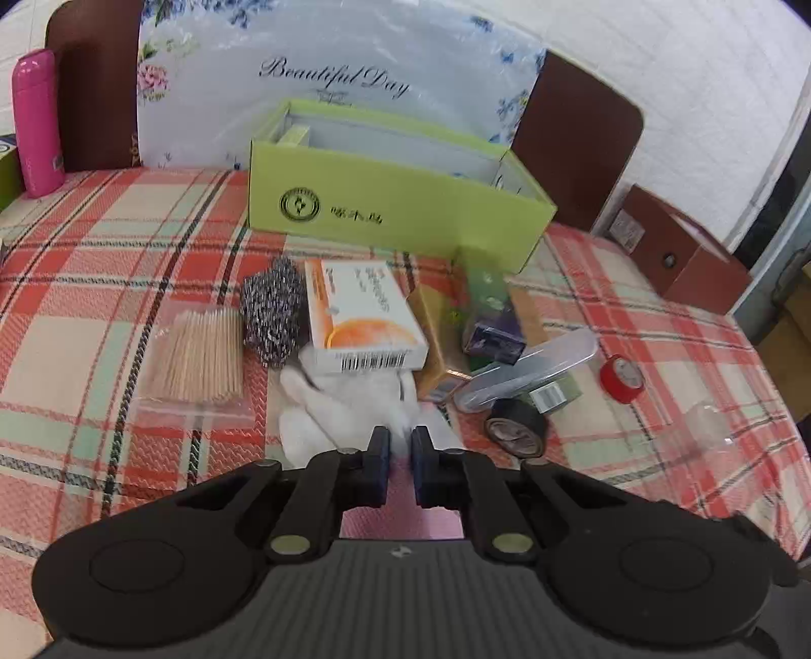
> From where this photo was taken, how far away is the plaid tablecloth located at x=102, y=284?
It's 22.8 centimetres away.
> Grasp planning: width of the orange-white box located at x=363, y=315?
6.5 centimetres
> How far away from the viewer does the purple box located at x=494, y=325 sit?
The purple box located at x=494, y=325 sits about 23.9 centimetres away.
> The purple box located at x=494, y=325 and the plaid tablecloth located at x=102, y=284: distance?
My estimate is 30.0 centimetres.
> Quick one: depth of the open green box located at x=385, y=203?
Around 30.8 centimetres.
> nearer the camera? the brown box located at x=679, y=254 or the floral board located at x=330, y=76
That would be the floral board.
